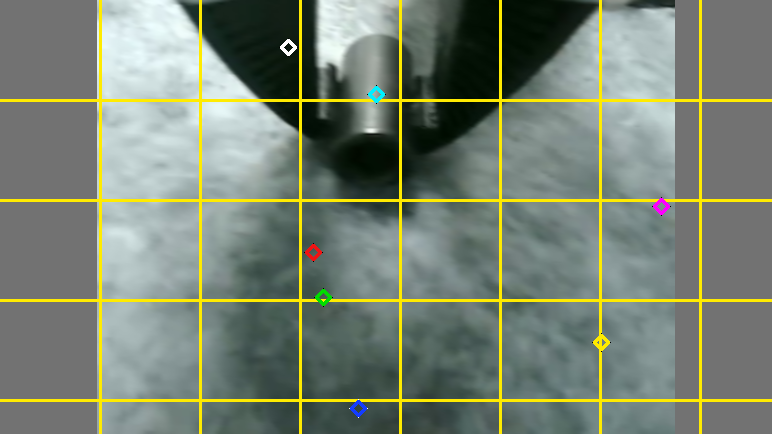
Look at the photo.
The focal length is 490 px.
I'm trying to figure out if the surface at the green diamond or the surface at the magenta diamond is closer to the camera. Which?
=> The surface at the green diamond.
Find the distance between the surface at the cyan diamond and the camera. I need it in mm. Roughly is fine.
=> 107 mm.
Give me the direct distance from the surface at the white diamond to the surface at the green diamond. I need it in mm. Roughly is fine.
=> 47 mm.
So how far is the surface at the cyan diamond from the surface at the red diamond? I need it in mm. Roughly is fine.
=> 37 mm.
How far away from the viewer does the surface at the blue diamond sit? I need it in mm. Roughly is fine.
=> 79 mm.
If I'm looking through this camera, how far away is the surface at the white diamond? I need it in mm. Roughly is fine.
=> 91 mm.
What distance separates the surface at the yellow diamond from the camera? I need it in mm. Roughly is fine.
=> 95 mm.
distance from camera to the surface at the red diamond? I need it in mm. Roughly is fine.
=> 96 mm.
